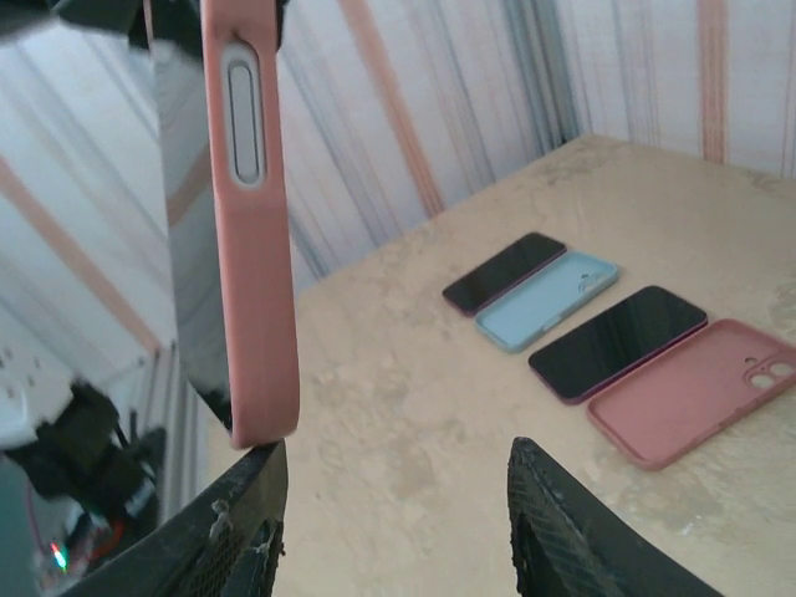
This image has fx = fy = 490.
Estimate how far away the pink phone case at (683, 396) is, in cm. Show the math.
Real size ~ 15.4 cm
Opposite edges: (612, 442), (775, 338)
Size in the image = sqrt((775 - 612)**2 + (442 - 338)**2) = 193 px
Distance = focal length * real size / size in the image = 490 * 15.4 / 193 = 39.1 cm
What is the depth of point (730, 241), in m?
0.486
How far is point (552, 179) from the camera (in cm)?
72.9
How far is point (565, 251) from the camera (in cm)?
56.7
